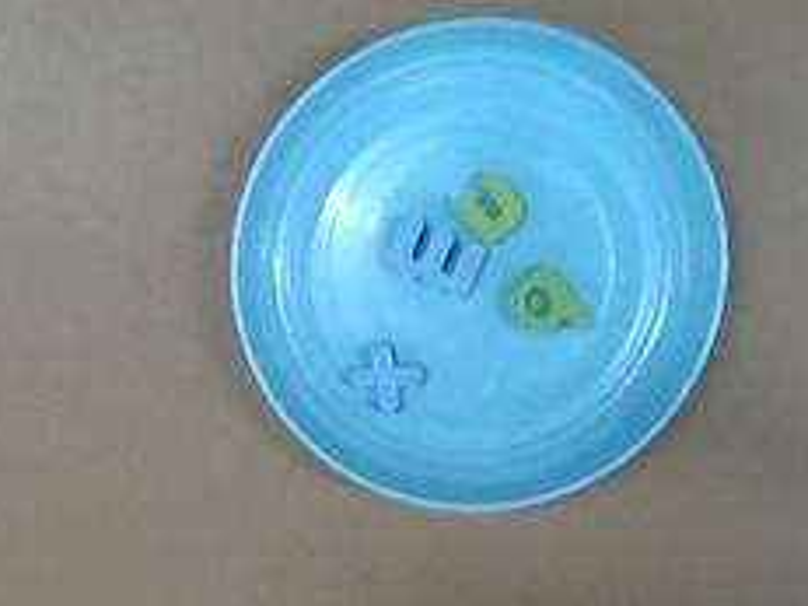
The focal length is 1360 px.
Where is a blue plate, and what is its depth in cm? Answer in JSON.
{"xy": [477, 225], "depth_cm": 56.4}
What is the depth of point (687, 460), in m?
0.579
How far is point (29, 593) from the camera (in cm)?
62.0
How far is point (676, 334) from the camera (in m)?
0.556
